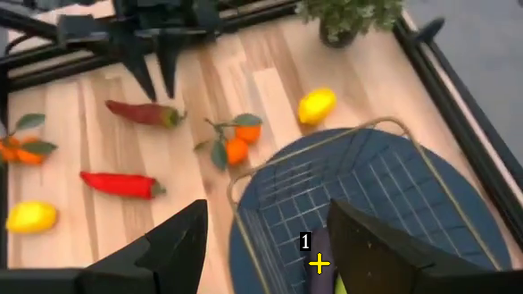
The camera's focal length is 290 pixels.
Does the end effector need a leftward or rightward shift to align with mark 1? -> right
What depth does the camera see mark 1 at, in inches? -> 14.7
